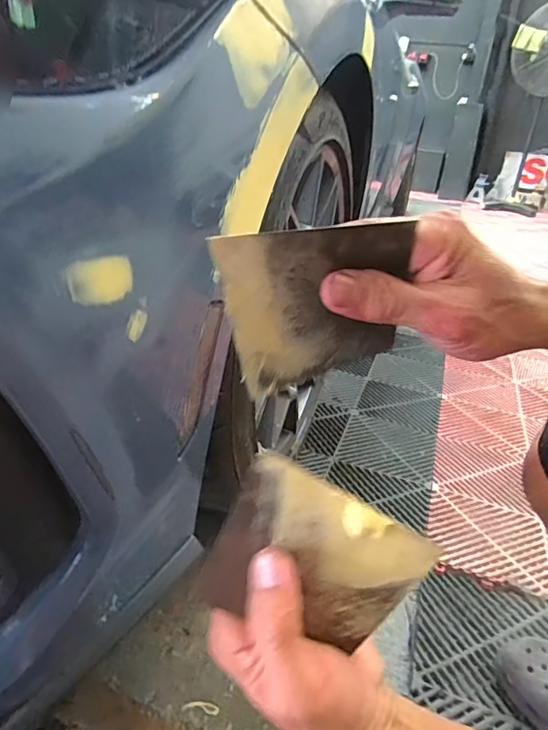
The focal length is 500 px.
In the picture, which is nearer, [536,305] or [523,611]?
[536,305]

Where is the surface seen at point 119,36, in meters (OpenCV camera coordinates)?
(-0.095, -0.204, 0.307)

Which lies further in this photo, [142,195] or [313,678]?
[142,195]

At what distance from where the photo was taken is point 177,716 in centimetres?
58.5

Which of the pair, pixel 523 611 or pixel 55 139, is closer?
pixel 55 139

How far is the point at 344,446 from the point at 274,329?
0.824 m

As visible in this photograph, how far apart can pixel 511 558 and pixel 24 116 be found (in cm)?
90.1

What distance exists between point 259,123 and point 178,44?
0.100m

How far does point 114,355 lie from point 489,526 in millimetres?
806

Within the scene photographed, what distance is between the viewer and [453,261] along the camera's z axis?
25.4cm

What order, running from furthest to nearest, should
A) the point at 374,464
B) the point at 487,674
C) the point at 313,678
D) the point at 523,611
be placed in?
the point at 374,464, the point at 523,611, the point at 487,674, the point at 313,678

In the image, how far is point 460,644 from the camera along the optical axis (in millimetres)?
690

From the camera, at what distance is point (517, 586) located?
0.778 m

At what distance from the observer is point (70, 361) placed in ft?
1.002

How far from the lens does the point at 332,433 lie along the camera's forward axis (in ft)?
3.723

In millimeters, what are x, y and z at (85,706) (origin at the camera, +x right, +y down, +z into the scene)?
(-219, 398, 578)

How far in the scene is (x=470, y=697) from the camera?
0.627 metres

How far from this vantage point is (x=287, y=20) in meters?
0.431

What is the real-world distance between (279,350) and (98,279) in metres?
0.120

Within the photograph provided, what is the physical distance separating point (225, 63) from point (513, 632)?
79.8 centimetres

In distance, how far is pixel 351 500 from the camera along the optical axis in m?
0.254

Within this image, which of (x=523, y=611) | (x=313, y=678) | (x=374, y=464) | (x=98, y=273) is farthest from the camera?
(x=374, y=464)

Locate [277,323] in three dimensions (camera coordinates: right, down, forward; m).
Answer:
(0.002, -0.023, 0.277)
